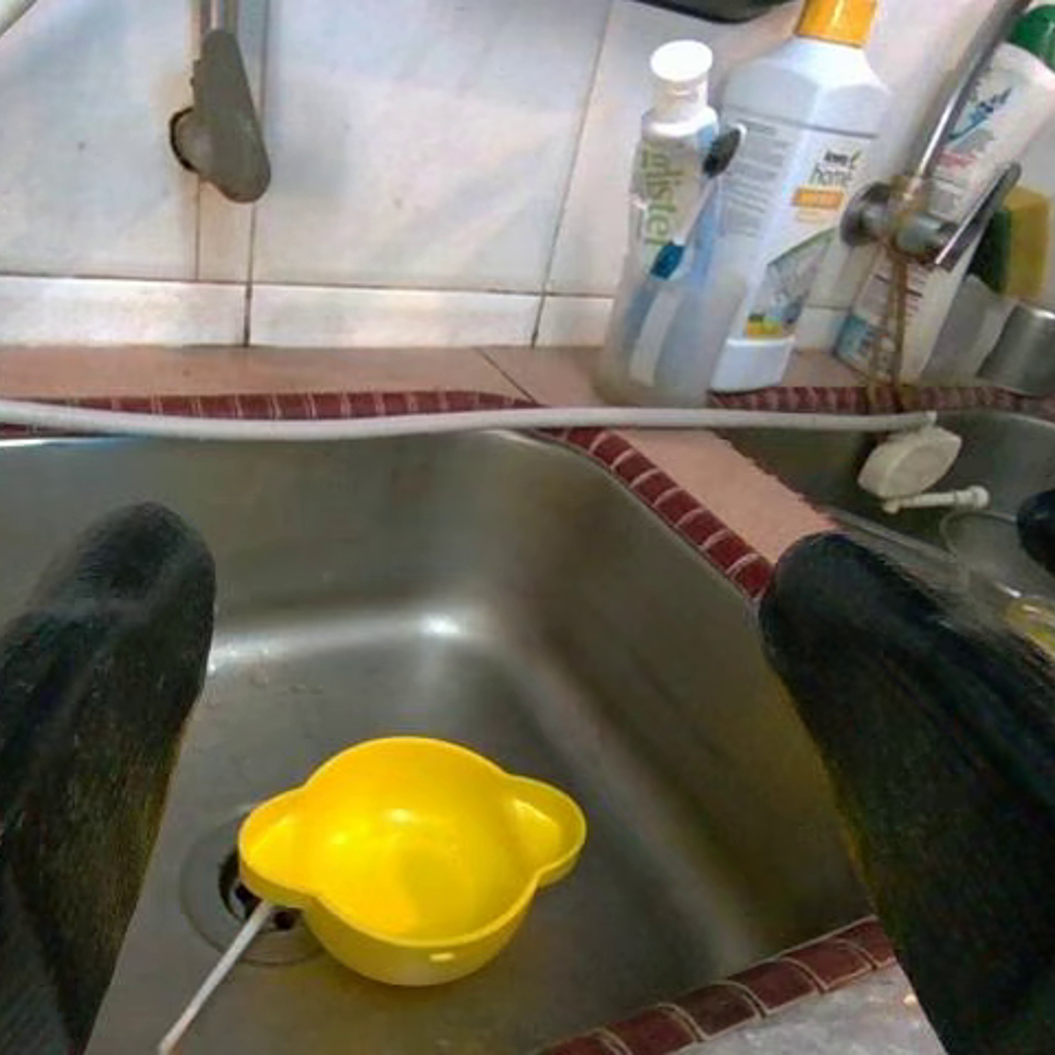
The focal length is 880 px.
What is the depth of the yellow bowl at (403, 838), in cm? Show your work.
Real span ≈ 10.8 cm
Opposite edges: (317, 769), (514, 927)
Span in pixels = √((514 - 317)² + (927 - 769)²) = 253 px
Distance = focal length · real span / span in pixels = 880 · 10.8 / 253 = 37.6 cm
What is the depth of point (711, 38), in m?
0.52
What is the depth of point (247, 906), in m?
0.39
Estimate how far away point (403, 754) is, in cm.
41.0
